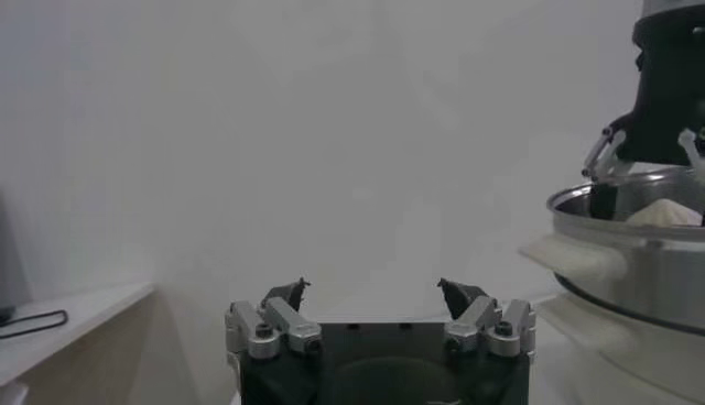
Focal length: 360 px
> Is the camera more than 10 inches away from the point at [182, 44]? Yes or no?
yes
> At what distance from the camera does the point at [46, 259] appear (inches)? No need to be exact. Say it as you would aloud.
twenty-six inches
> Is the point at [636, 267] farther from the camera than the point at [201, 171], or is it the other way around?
the point at [201, 171]
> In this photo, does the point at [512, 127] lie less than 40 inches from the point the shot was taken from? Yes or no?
yes
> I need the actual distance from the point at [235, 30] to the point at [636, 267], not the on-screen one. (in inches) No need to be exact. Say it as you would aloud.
twenty-four inches
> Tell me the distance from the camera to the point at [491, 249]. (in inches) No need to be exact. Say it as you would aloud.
twenty-six inches
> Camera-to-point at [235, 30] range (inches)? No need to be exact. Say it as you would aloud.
twenty-three inches
